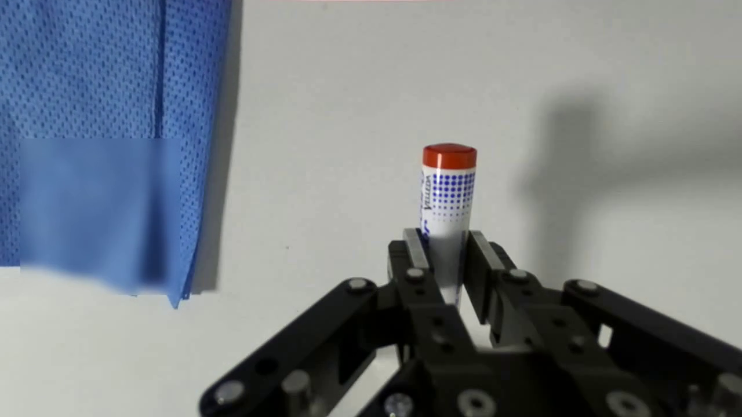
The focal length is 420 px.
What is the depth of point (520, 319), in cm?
10.6
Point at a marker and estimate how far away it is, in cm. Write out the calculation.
Position in the image: (449, 158)
Endpoints: (420, 221), (468, 225)
Size in the image = √((468 − 420)² + (225 − 221)²) = 48 px
True size ≈ 1.8 cm
Distance from the camera = focal length × true size / size in the image = 420 × 1.8 / 48 = 15.8 cm
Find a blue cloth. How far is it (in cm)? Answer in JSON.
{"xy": [112, 61], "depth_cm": 19.5}
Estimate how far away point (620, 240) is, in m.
0.24
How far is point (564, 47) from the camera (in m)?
0.20
